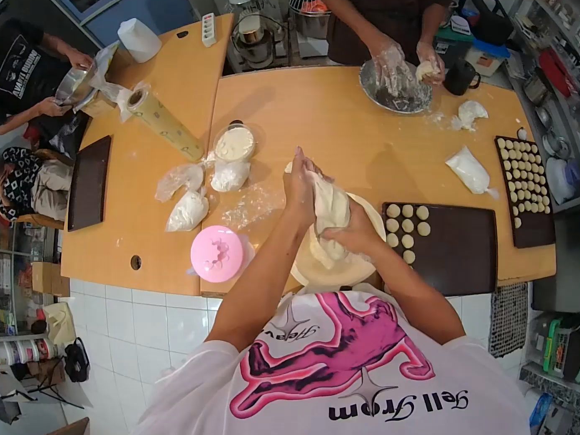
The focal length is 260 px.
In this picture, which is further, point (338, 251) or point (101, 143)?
point (101, 143)

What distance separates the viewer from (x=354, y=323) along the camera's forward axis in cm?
35.1

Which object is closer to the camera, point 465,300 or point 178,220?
point 178,220

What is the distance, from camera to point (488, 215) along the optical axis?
1.866 ft

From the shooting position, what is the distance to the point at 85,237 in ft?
2.276

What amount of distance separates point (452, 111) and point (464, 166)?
0.728ft

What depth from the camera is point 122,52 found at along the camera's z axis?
0.810 metres

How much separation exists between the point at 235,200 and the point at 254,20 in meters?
1.389

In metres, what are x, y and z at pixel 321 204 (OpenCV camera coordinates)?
(0.048, -0.021, 0.396)

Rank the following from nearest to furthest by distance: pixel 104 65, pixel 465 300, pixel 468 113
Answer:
pixel 468 113, pixel 104 65, pixel 465 300

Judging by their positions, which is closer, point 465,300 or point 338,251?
point 338,251

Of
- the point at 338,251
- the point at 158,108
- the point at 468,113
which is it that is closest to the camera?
the point at 338,251

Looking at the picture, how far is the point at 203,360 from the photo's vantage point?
265 mm

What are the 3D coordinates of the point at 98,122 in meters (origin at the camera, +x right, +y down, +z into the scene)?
(-0.853, -0.435, 0.856)

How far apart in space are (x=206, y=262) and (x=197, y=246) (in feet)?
0.135

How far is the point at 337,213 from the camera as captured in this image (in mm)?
402

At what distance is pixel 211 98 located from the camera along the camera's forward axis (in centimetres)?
77.1

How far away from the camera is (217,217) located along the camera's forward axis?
2.249ft

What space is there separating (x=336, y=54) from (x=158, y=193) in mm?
731

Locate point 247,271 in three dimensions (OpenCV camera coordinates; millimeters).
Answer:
(-64, 82, 378)

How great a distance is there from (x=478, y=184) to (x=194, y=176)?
2.661ft

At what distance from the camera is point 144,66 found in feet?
2.829

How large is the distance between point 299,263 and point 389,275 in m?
0.280
